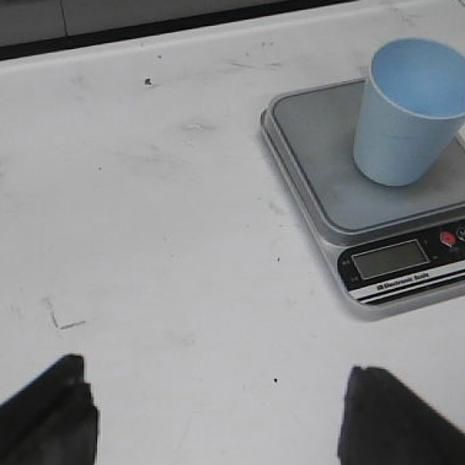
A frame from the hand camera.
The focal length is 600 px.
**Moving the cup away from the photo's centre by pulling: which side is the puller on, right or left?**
right

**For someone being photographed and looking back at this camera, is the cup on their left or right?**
left

